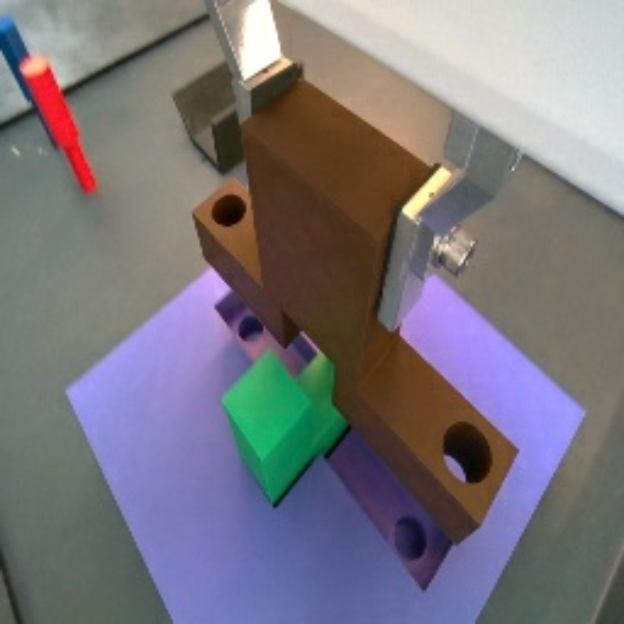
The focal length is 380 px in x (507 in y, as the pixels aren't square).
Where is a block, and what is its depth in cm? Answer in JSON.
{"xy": [266, 410], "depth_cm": 17.5}
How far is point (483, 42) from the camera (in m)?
0.06
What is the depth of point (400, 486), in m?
0.23
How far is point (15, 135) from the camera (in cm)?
44.3
